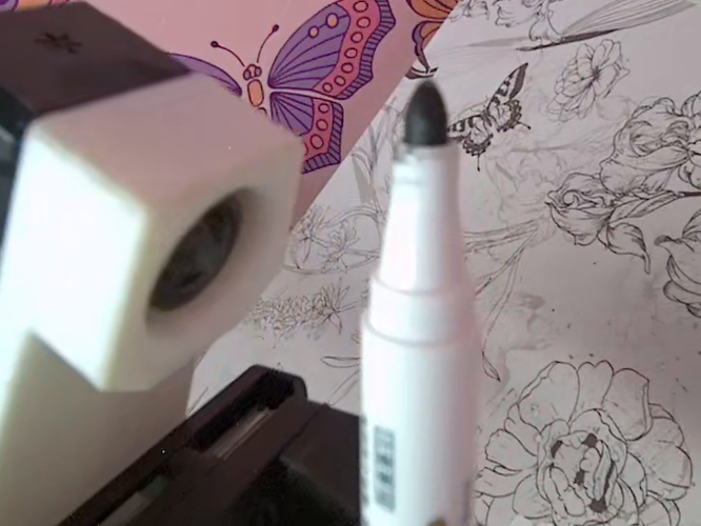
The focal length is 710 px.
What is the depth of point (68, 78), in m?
0.091
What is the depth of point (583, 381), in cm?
36.7
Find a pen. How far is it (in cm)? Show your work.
Location: (420, 328)
Edges: (362, 458), (474, 458)
Span in the image = 474 - 362 = 112 px
Physical span ~ 1.2 cm
Distance = focal length * physical span / span in the image = 710 * 1.2 / 112 = 7.6 cm
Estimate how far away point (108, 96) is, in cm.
9.1
